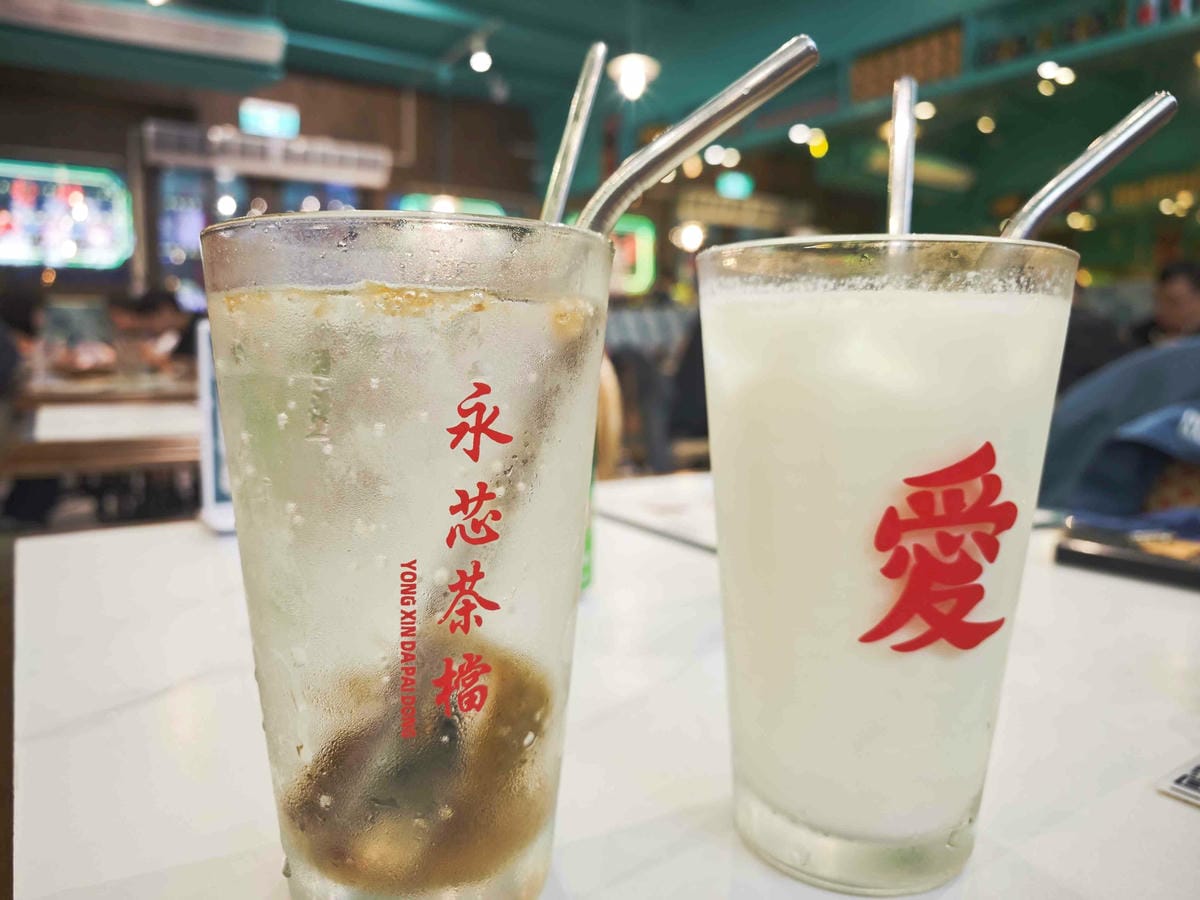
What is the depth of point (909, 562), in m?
0.17
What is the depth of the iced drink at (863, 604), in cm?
21.1
